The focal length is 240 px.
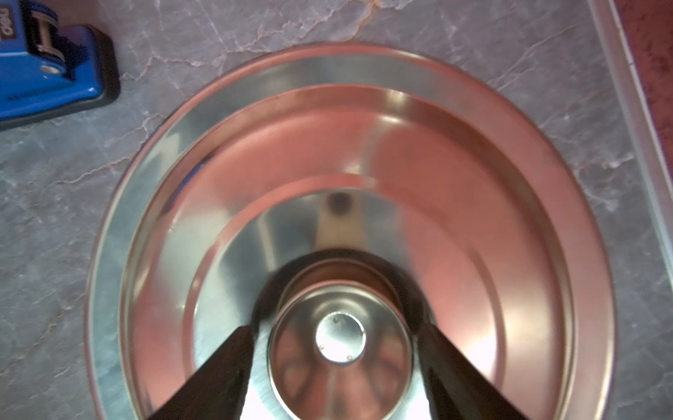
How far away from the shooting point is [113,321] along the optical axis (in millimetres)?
122

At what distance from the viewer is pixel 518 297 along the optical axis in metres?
0.106

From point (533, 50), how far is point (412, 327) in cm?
14.0

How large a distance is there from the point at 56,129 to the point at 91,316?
3.78 inches

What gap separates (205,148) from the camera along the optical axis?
0.109 meters

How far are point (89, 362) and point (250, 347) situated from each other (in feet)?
0.358

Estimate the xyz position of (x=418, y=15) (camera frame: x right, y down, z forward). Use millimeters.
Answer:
(44, -92, 120)

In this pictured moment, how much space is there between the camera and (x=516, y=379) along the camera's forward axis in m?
0.107

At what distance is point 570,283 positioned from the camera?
0.106m

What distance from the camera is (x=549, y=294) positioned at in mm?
106

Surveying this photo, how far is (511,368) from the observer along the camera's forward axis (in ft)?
0.352

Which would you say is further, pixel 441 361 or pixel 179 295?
pixel 179 295

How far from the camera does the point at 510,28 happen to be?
0.119 m

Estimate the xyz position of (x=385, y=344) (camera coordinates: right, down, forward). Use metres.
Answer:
(0.020, 0.048, 0.089)

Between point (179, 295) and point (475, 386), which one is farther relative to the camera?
point (179, 295)

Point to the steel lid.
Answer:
(328, 145)

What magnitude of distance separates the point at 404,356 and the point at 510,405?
1.35 inches

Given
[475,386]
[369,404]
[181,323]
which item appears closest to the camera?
[475,386]
